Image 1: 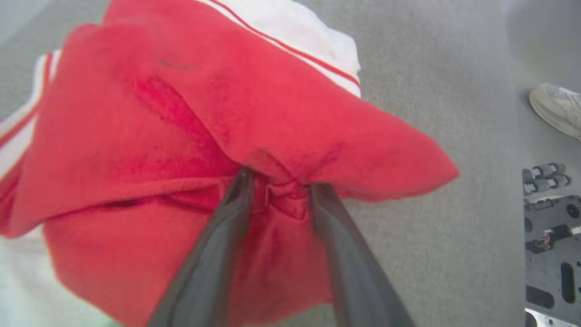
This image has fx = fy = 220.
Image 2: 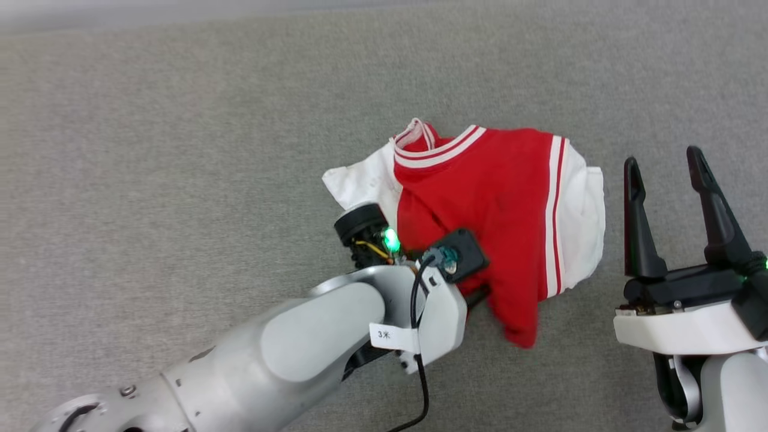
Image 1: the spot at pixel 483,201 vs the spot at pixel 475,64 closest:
the spot at pixel 483,201
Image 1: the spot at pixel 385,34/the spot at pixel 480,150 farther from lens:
the spot at pixel 385,34
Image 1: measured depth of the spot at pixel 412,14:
23.7 cm
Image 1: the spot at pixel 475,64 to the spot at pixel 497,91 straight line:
3.6 cm
